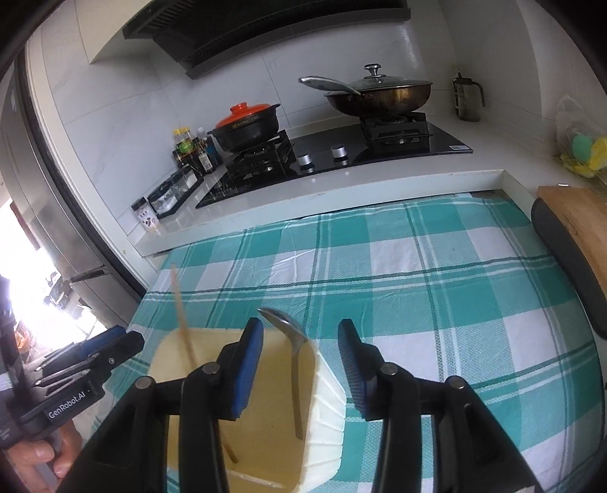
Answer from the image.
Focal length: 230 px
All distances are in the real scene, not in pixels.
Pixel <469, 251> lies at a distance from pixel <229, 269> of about 17 in.
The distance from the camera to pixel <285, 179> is 21 in.
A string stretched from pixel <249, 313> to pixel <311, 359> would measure 9 in.
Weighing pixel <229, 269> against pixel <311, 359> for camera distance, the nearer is pixel <311, 359>.
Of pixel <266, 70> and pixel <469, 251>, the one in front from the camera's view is pixel <469, 251>.
